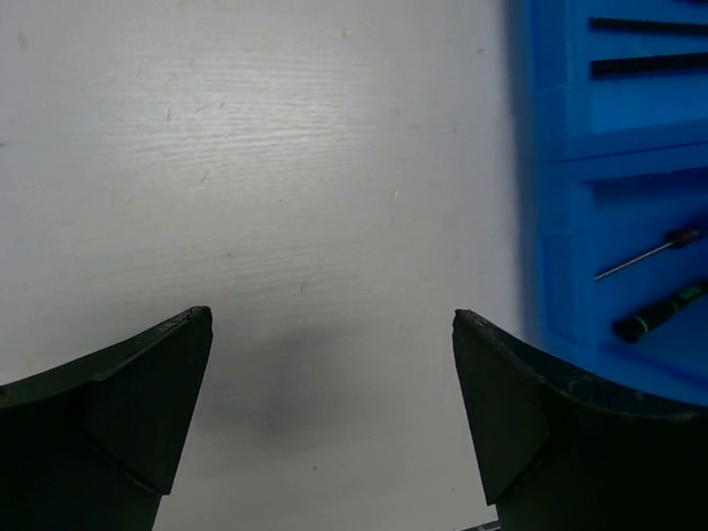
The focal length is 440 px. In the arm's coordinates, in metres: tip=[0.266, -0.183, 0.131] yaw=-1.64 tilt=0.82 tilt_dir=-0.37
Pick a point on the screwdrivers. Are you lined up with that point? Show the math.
Screwdrivers: at (660, 312)
Where the gripper would land if lowered straight down: (279, 276)
Gap right in the picture ≈ 0.281 m
Gap up in the picture ≈ -0.036 m
Picture right, in the arm's axes = (cos(yaw), sin(yaw)) = (cos(-1.64), sin(-1.64)) = (-0.069, -0.998)
Picture up, in the arm's axes = (-sin(yaw), cos(yaw)) = (0.998, -0.069)
Move = gap right × picture right + gap up × picture up = 0.281 × (-0.069, -0.998) + (-0.036) × (0.998, -0.069) = (-0.055, -0.278) m
New position = tip + move = (0.266, -0.183) + (-0.055, -0.278) = (0.211, -0.461) m
Distance to move = √((-0.055)² + (-0.278)²) = 0.283 m
Lined up (within 0.02 m)? 0.283 ≥ 0.02, so no
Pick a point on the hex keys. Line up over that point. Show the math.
Hex keys: at (647, 65)
Where the gripper would land if lowered straight down: (279, 276)
Gap right in the picture ≈ 0.261 m
Gap up in the picture ≈ 0.142 m
Picture right, in the arm's axes = (cos(yaw), sin(yaw)) = (cos(-1.64), sin(-1.64)) = (-0.069, -0.998)
Picture up, in the arm's axes = (-sin(yaw), cos(yaw)) = (0.998, -0.069)
Move = gap right × picture right + gap up × picture up = 0.261 × (-0.069, -0.998) + 0.142 × (0.998, -0.069) = (0.124, -0.270) m
New position = tip + move = (0.266, -0.183) + (0.124, -0.270) = (0.390, -0.453) m
Distance to move = √(0.124² + (-0.270)²) = 0.297 m
Lined up before moving (within 0.02 m)? 0.297 ≥ 0.02, so no
